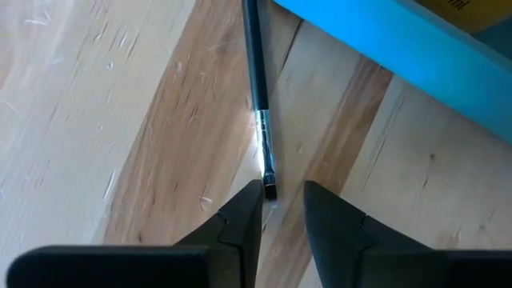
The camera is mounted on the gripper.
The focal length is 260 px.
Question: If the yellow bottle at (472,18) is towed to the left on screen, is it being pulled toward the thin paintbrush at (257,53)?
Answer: yes

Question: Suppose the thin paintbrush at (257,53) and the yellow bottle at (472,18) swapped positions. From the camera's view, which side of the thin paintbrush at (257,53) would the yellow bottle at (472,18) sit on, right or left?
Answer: left

